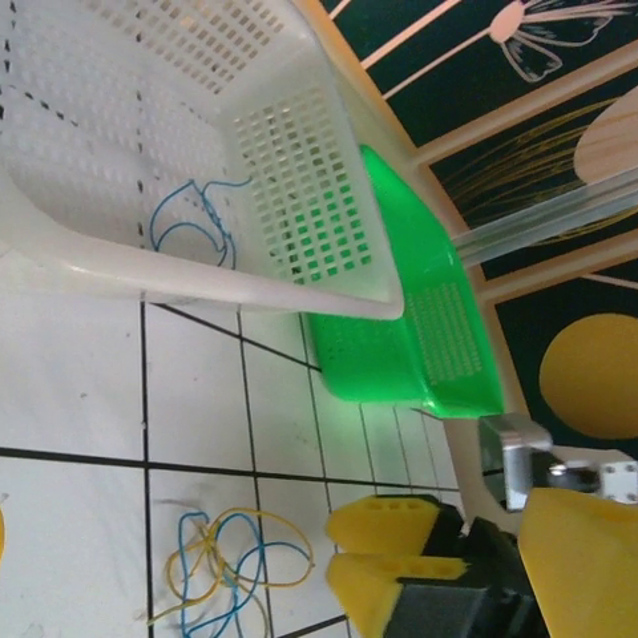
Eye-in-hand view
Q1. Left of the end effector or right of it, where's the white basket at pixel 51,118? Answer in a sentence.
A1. In this image, the white basket at pixel 51,118 sits on the gripper's left.

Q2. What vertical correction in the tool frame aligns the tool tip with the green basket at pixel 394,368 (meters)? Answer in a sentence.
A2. The gripper's vertical error to the green basket at pixel 394,368, expressed in its own frame, is 0.150 m down.

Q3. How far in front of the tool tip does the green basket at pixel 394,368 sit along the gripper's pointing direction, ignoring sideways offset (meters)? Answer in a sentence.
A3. The axial distance from the jaws to the green basket at pixel 394,368 is 0.294 m.

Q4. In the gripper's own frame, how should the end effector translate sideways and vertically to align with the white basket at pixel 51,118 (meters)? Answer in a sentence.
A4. The alignment correction needed for the white basket at pixel 51,118 in the end effector's frame is 0.118 m to the left and 0.043 m up.

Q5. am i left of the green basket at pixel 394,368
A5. yes

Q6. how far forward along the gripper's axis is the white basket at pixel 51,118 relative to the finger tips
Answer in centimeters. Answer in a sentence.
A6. Moving straight along its axis, the tool tip reaches the level of the white basket at pixel 51,118 after 25.1 cm.

